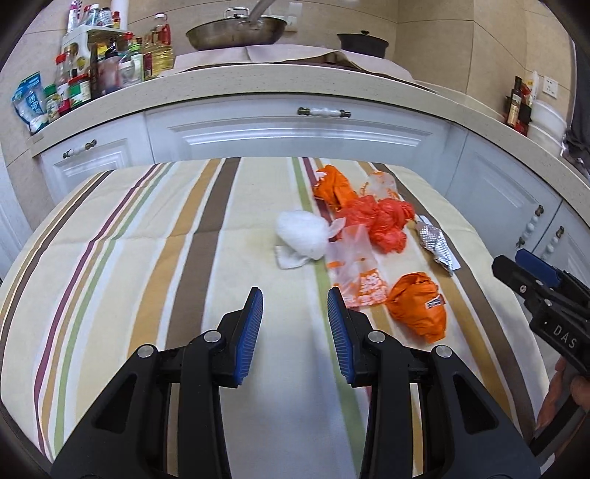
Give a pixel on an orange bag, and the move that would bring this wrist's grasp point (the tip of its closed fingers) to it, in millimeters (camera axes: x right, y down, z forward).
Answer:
(332, 186), offset (43, -95, 129)

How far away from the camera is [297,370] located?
13.9cm

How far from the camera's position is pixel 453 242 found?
9.78 inches

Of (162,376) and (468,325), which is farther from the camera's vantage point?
(468,325)

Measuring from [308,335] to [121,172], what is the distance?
489mm

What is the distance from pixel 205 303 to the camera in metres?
0.173

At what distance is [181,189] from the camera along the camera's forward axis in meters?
0.311

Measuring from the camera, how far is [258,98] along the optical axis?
39.3cm

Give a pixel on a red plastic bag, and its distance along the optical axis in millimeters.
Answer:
(384, 225), 219 millimeters

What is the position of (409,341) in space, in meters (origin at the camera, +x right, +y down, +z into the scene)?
(0.091, 0.083, 0.153)

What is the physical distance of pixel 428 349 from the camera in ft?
0.479

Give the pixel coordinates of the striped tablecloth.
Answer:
[148,258]

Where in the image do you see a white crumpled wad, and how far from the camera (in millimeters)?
(304,236), 199 millimeters

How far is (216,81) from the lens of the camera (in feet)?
1.113

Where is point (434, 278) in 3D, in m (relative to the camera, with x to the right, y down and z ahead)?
(0.145, 0.042, 0.203)

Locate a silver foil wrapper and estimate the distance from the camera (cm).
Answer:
[435,245], 22.2 cm

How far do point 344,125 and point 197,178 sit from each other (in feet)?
1.139

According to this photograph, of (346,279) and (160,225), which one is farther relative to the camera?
(160,225)

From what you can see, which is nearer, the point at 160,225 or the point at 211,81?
the point at 160,225

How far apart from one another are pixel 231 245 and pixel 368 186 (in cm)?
20.2

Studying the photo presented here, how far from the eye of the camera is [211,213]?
0.267 meters

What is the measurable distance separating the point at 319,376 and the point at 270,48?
634 millimetres
